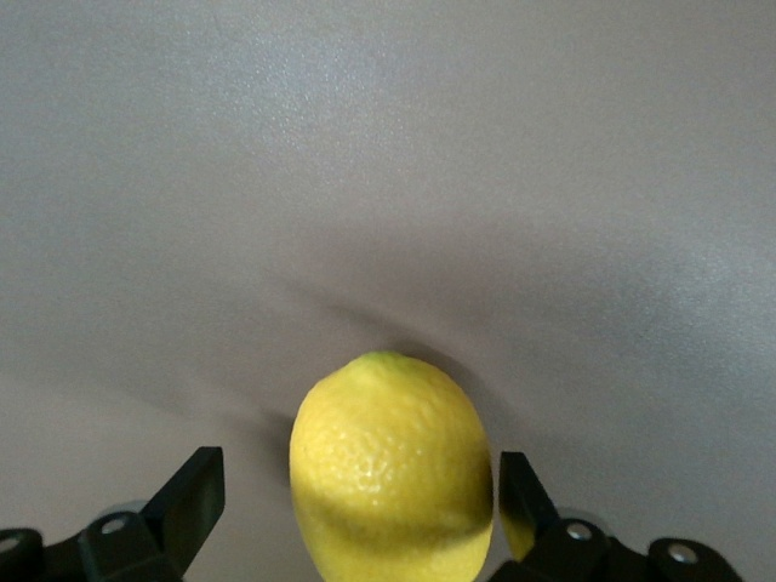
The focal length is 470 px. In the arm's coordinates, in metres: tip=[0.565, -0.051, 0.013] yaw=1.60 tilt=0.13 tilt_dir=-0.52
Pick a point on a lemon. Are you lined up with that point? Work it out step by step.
Lemon: pixel (392, 481)
Spot straight below the gripper: (362, 473)
Error right in the image ≈ 0.014 m
Error up in the image ≈ 0.022 m
Image right, in the arm's axes = (cos(yaw), sin(yaw)) = (cos(1.60), sin(1.60)) = (-0.029, 1.000)
Image up, in the arm's axes = (-sin(yaw), cos(yaw)) = (-1.000, -0.029)
Move = error right × image right + error up × image up = 0.014 × (-0.029, 1.000) + 0.022 × (-1.000, -0.029) = (-0.022, 0.013) m
Goal = tip + move = (0.565, -0.051) + (-0.022, 0.013) = (0.543, -0.038) m
Length of the move = √((-0.022)² + 0.013²) = 0.026 m
Lined up (within 0.02 m)? 0.026 ≥ 0.02, so no
